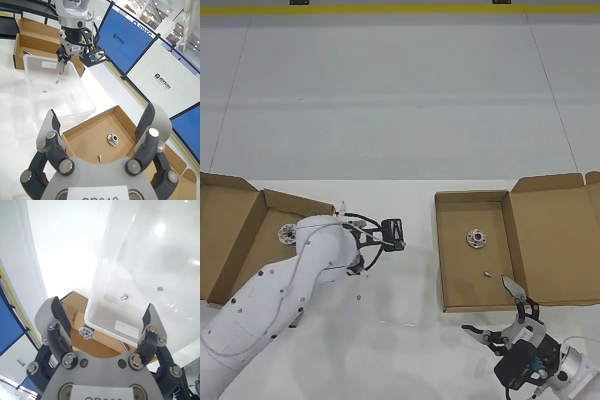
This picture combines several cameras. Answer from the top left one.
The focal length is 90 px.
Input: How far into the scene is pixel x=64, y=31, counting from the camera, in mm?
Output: ~262 mm
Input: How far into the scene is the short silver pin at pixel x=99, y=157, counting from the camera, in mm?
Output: ~319 mm
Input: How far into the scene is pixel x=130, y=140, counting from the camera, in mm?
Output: ~428 mm
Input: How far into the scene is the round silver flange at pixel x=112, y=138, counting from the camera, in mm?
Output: ~376 mm
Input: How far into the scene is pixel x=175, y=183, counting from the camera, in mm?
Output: ~54 mm
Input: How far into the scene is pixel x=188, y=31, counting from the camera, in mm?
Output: ~2915 mm
